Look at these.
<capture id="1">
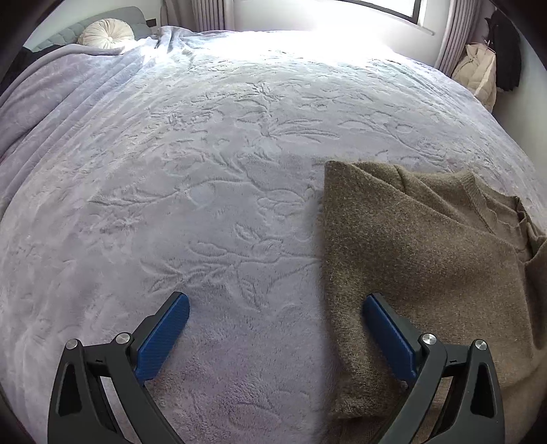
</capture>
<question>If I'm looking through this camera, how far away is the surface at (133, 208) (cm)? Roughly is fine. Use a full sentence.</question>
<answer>The surface at (133, 208) is at a depth of 15 centimeters.</answer>
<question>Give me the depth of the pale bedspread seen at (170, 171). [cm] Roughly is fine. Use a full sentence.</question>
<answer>From the lens, the pale bedspread seen at (170, 171) is about 17 centimeters away.</answer>
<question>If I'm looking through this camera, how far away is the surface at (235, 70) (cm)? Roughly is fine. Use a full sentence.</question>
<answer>Looking through the camera, the surface at (235, 70) is about 31 centimeters away.</answer>
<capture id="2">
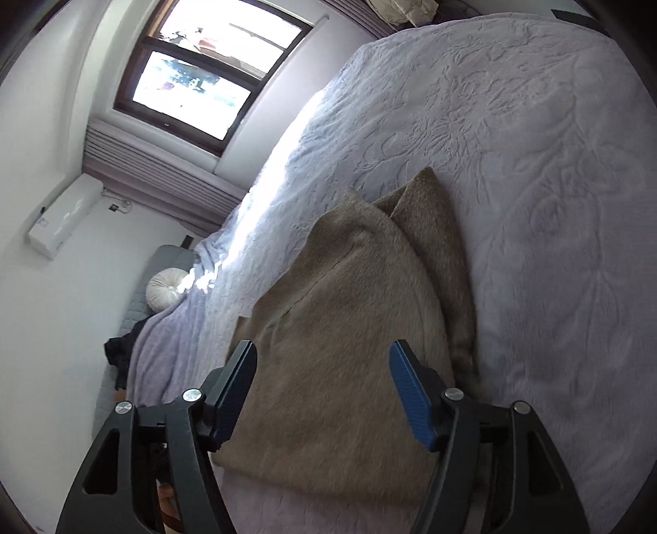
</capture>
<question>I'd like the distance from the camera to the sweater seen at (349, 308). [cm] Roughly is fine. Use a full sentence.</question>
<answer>From the lens, the sweater seen at (349, 308) is about 20 centimeters away.</answer>
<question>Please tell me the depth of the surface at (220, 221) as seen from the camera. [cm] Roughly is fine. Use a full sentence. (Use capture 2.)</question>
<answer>The camera's distance to the surface at (220, 221) comes out to 223 centimeters.</answer>
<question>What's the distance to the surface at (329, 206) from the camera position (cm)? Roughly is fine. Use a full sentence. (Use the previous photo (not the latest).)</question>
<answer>Relative to the camera, the surface at (329, 206) sits at a depth of 14 centimeters.</answer>
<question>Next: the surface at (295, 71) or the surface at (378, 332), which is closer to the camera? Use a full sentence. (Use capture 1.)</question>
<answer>The surface at (295, 71) and the surface at (378, 332) differ in depth, and the closer of them is the surface at (378, 332).</answer>
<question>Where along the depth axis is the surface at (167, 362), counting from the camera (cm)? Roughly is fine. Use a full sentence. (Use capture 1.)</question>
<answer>The estimated depth of the surface at (167, 362) from the camera is 9 centimeters.</answer>
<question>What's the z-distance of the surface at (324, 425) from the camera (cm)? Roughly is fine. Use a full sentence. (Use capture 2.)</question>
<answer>The scene depth at the surface at (324, 425) is 17 centimeters.</answer>
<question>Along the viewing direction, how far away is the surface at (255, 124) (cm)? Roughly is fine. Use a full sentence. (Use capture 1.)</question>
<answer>The surface at (255, 124) is at a depth of 20 centimeters.</answer>
